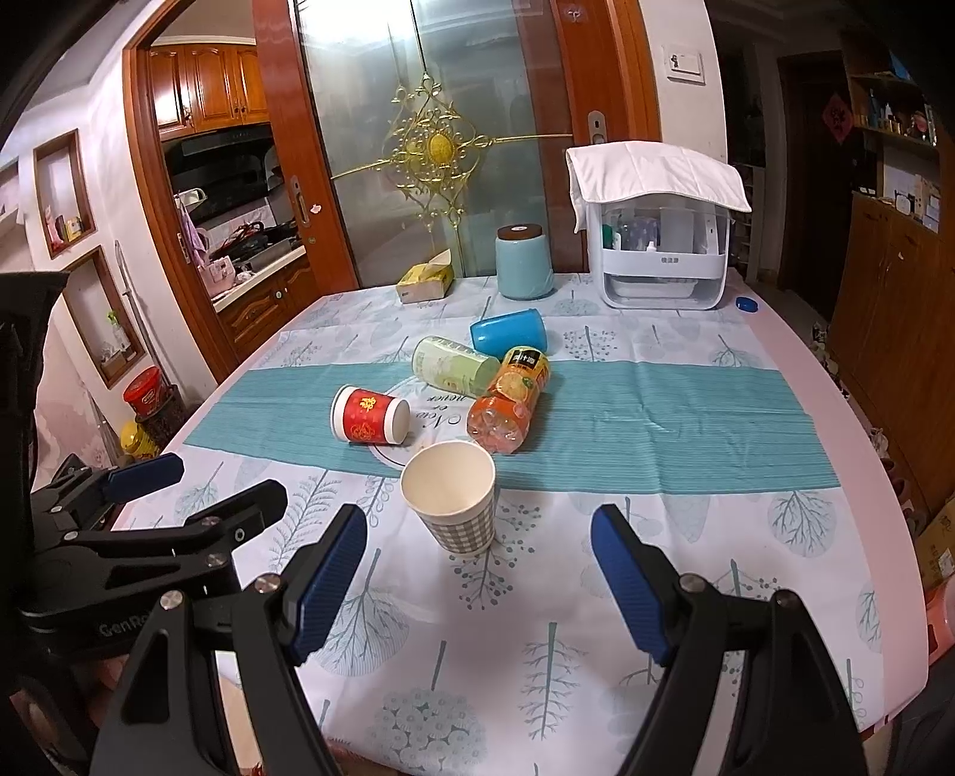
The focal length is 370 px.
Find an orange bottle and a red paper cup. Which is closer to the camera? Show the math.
Orange bottle: at (499, 418), depth ≈ 35.8 cm
Red paper cup: at (363, 416), depth ≈ 39.7 cm
Comparison: 35.8 < 39.7
Closer: orange bottle
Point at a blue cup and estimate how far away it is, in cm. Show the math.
Position in the image: (492, 335)
Edge pixels: (472, 340), (545, 329)
Apparent span = √((545 - 472)² + (340 - 329)²) = 74 px
True span ≈ 10.2 cm
Distance from the camera = focal length · true span / apparent span = 370 · 10.2 / 74 = 51.0 cm
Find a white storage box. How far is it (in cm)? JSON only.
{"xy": [651, 206], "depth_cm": 48.6}
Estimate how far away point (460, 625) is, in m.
0.253
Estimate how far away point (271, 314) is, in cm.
155.9
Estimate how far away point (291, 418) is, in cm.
50.6
